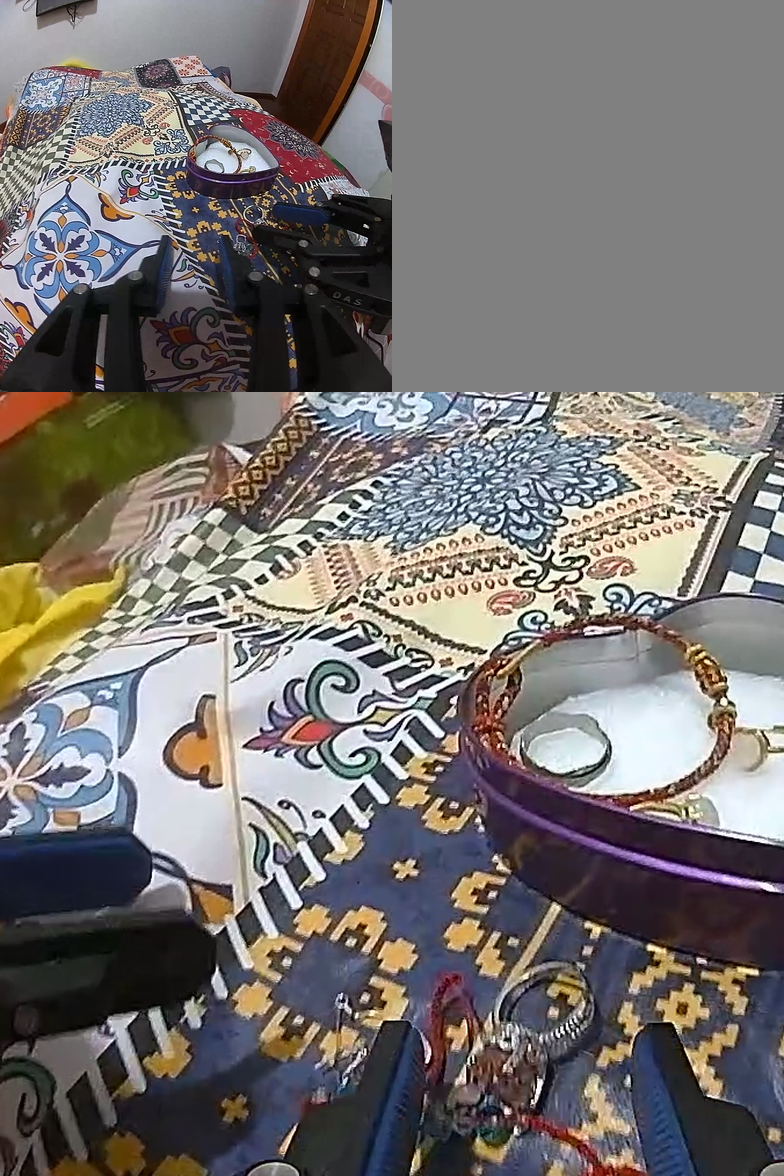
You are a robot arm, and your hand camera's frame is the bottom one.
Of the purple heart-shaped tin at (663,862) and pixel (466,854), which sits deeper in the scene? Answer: pixel (466,854)
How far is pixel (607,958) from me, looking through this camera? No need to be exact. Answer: 14 cm
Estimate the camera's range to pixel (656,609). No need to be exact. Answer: 23 cm
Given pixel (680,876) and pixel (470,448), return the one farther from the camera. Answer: pixel (470,448)
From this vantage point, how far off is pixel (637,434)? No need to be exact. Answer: 31 cm
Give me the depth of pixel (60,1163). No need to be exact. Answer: 12 cm
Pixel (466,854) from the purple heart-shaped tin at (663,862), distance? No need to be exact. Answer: 6 cm
